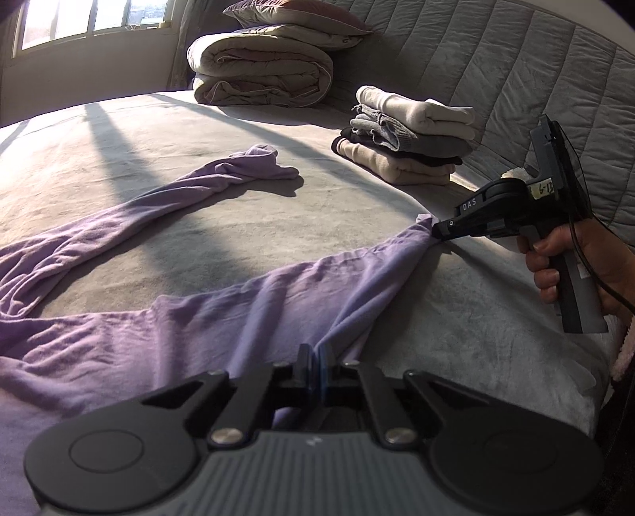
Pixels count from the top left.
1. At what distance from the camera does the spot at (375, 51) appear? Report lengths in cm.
86.8
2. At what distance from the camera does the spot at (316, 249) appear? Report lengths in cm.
26.1
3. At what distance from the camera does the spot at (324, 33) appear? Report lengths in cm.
84.4
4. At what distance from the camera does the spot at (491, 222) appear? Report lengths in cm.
25.6
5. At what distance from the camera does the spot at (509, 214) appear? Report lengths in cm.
22.5
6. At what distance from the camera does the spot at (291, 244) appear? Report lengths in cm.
26.3
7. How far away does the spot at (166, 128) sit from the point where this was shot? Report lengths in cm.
53.0
